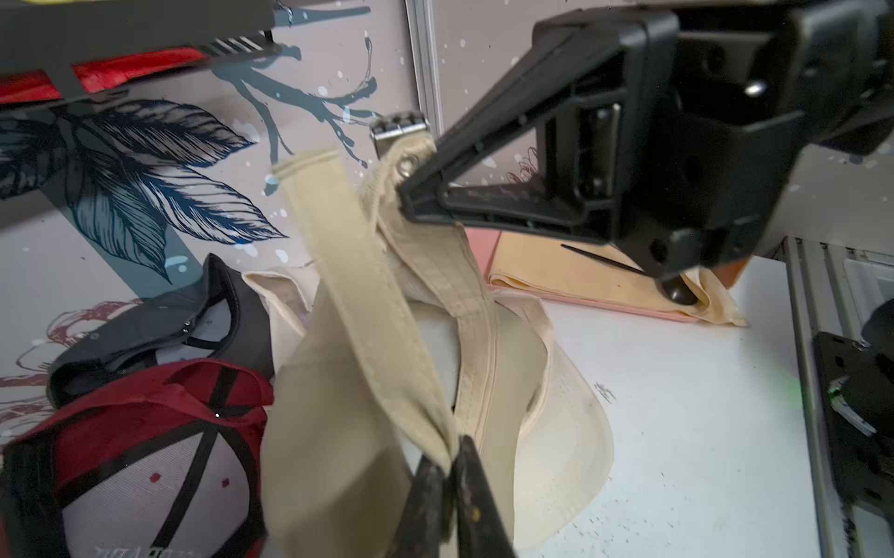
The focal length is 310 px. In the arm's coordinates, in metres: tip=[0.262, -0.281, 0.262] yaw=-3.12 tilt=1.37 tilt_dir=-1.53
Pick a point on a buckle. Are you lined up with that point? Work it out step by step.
Buckle: at (399, 129)
Spot straight below the gripper: (445, 450)
Error right in the image ≈ -0.009 m
Error up in the image ≈ 0.065 m
Image right, in the arm's axes = (cos(yaw), sin(yaw)) = (cos(-3.12), sin(-3.12)) = (-1.000, -0.022)
Image up, in the arm's axes = (-sin(yaw), cos(yaw)) = (0.022, -1.000)
Move = error right * image right + error up * image up = -0.009 * (-1.000, -0.022) + 0.065 * (0.022, -1.000) = (0.010, -0.065) m
Target = tip + move = (0.262, -0.281) + (0.010, -0.065) = (0.272, -0.346) m
Distance to move = sqrt(0.010^2 + (-0.065)^2) = 0.066 m
Lined up (within 0.02 m)? 0.066 >= 0.02, so no
